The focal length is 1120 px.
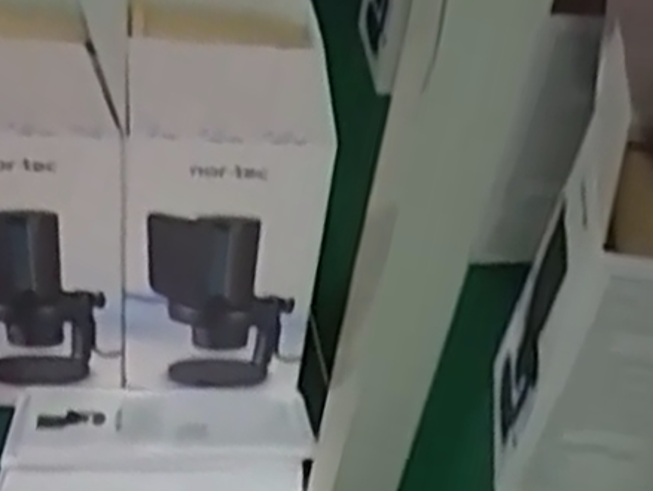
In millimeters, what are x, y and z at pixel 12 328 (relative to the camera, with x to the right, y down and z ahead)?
(-196, 51, 685)

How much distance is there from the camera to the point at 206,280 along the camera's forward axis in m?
0.664

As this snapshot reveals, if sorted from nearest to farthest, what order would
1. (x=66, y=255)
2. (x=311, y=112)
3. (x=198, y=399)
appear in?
(x=311, y=112) → (x=66, y=255) → (x=198, y=399)

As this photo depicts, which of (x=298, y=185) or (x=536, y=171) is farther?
(x=536, y=171)

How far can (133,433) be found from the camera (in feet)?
2.257

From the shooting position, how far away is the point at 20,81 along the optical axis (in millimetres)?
544

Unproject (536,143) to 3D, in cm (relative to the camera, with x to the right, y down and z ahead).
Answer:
(15.6, -7.6, 86.4)

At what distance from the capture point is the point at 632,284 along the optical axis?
23.50 inches

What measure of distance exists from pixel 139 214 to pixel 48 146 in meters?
0.068

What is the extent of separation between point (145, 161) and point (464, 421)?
1.498 feet

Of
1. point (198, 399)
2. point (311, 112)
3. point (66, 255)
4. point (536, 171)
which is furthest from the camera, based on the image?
point (536, 171)

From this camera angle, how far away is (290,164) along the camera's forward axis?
23.91 inches

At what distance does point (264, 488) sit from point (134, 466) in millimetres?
80

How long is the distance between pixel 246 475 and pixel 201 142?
8.31 inches

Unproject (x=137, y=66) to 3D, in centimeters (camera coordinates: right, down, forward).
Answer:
(-9.3, -8.8, 55.0)

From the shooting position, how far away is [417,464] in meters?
0.988

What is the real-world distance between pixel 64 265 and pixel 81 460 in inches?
4.80

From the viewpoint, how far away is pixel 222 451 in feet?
2.235

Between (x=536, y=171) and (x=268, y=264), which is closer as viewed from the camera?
(x=268, y=264)

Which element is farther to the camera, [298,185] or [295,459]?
[295,459]

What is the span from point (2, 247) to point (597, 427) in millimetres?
366

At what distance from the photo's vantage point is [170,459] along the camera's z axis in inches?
26.56

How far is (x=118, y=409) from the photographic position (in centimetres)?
71.2
